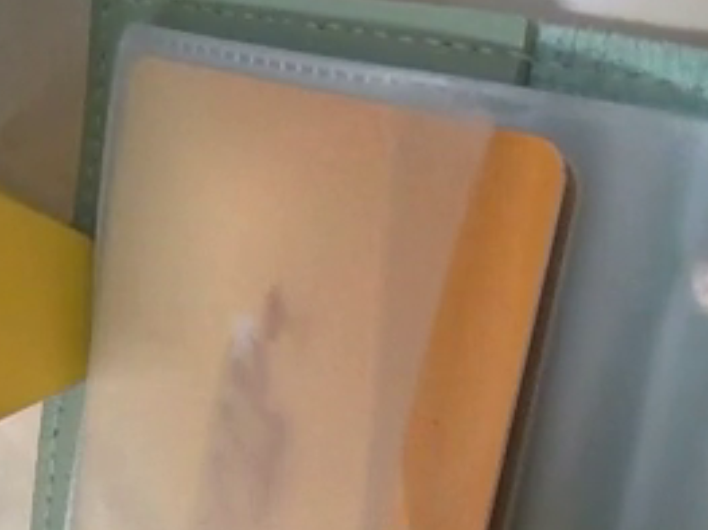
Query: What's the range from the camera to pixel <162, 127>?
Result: 11.4 cm
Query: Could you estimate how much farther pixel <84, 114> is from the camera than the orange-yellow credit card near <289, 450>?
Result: 3.4 cm
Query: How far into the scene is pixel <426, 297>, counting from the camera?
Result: 9.0 cm
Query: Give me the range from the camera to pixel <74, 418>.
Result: 13.7 cm
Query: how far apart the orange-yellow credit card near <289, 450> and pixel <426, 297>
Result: 2.3 cm
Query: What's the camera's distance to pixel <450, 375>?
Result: 8.9 cm
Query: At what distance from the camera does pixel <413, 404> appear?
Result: 9.1 cm
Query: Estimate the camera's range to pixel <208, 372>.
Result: 11.0 cm
